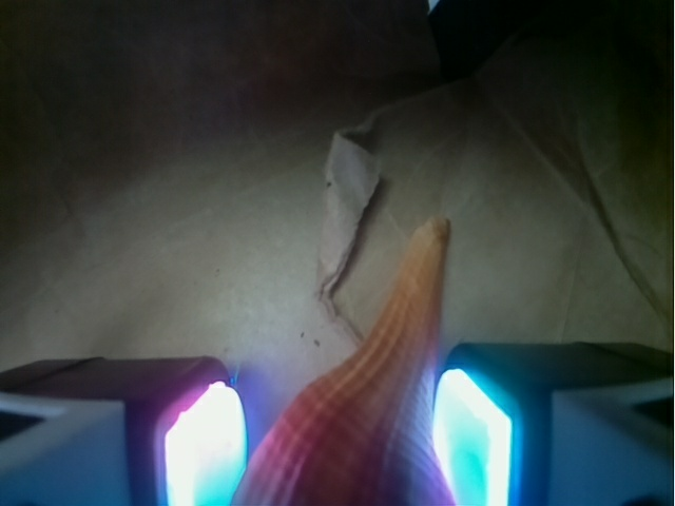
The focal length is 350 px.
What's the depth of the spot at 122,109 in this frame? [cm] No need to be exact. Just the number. 8
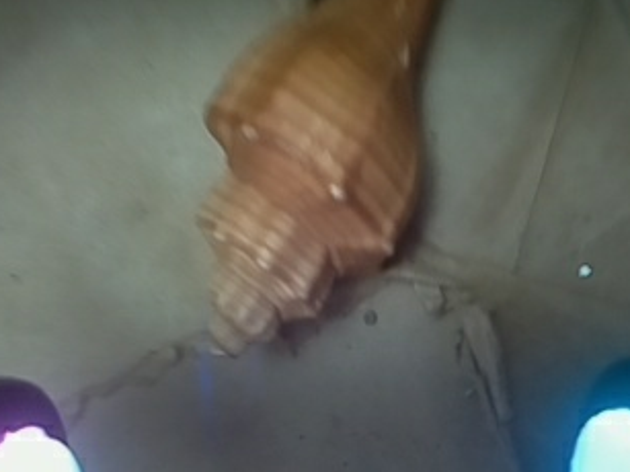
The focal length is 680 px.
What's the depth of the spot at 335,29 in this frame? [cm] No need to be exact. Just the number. 10
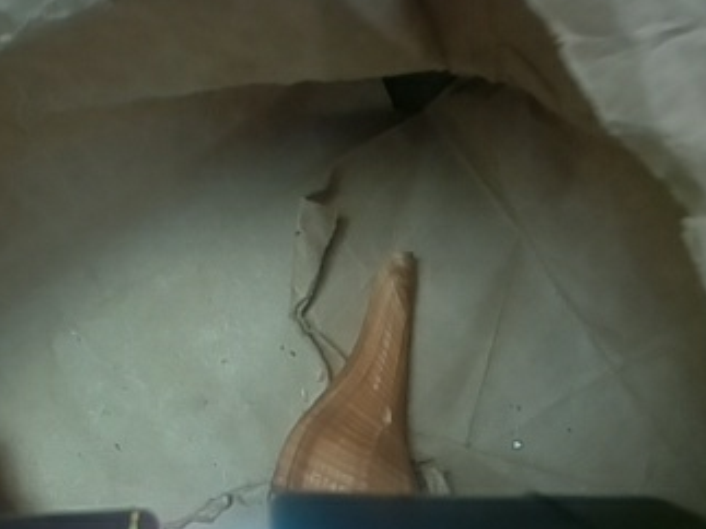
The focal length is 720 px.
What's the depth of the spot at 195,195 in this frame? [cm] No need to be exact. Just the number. 18
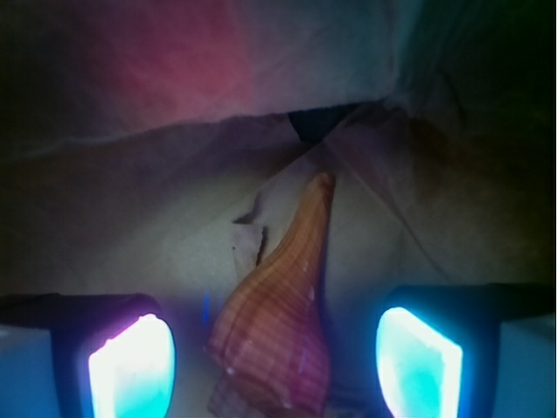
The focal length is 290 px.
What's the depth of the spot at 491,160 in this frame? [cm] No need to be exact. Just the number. 8
